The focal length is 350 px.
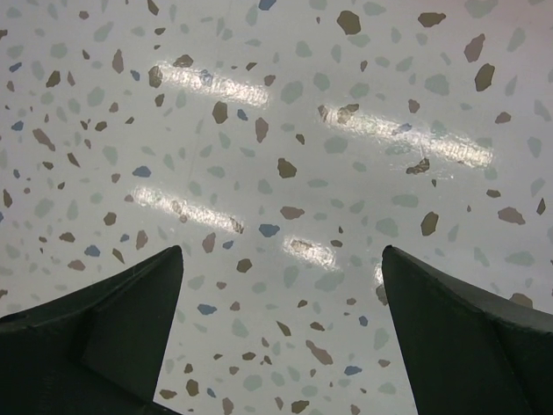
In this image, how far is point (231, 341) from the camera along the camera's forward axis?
33.4cm

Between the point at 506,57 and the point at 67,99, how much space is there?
1.272ft

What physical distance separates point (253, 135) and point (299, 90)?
0.181 feet

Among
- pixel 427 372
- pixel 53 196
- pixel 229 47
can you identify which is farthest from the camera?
pixel 53 196

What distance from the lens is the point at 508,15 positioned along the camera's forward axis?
0.820 feet

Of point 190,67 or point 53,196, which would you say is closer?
point 190,67

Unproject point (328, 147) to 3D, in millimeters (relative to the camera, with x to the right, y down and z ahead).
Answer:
(44, -51, 291)

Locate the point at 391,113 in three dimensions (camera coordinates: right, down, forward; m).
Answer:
(0.092, -0.075, 0.277)

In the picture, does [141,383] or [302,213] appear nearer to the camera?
[141,383]

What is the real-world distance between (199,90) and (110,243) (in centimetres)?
17.7

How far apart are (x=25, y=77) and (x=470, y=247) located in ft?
1.464

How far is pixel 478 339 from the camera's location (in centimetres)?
7.4

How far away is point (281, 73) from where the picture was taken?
293 mm

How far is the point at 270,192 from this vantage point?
0.307m

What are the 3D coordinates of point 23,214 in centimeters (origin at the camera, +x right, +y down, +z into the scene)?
(-27.1, 0.7, 37.1)

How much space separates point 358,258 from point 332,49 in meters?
0.175

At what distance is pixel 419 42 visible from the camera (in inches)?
10.46

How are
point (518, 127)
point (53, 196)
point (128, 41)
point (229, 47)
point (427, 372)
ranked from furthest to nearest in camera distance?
point (53, 196)
point (128, 41)
point (229, 47)
point (518, 127)
point (427, 372)

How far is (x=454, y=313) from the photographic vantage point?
0.278 feet

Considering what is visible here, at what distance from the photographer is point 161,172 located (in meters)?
0.329

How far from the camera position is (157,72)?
0.317m

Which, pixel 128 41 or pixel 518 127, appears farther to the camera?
pixel 128 41

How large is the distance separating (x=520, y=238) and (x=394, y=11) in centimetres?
20.4
